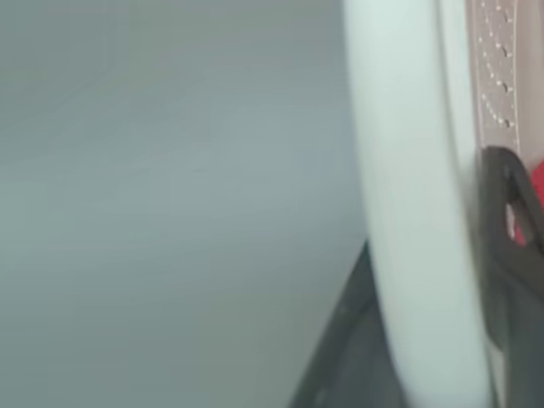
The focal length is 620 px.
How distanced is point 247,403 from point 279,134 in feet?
0.510

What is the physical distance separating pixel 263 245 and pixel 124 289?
0.082 metres

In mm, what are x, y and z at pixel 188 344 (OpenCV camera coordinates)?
(-45, 79, 390)

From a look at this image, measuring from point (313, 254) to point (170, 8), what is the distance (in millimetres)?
169

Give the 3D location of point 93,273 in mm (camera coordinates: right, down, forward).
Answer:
(-97, 38, 399)

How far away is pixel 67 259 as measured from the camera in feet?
1.318

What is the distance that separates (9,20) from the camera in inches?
16.29

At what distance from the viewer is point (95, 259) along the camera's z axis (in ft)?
1.307

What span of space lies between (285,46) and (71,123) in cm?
13.2

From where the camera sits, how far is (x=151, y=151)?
39.2 cm

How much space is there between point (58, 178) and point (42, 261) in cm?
4.8

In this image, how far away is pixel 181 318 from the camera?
15.35 inches

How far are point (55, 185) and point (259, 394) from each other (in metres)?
0.168

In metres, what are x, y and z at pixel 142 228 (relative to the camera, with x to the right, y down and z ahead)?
(-0.071, 0.013, 0.393)

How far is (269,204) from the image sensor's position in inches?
14.83

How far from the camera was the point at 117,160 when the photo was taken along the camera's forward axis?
396 millimetres

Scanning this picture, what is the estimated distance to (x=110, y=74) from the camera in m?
0.398

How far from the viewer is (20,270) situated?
0.408 m
